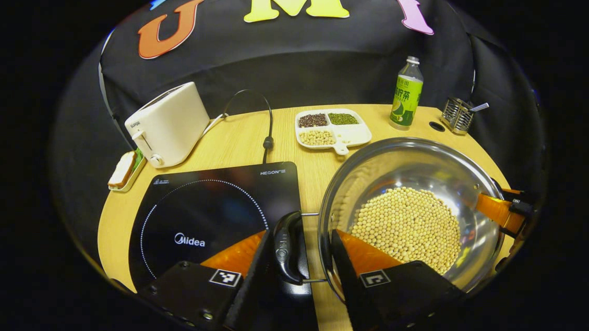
Question: Report the depth value at the point at 348,166. Round it. Tell me briefly.
Answer: About 0.17 m.

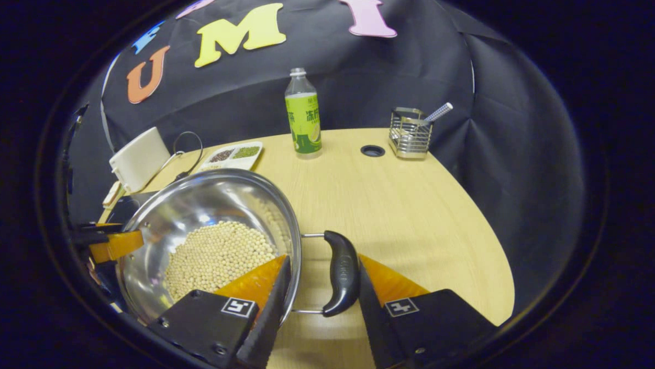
Question: Report the depth value at the point at 375,203. Round it. Tell me briefly.
Answer: About 0.26 m.

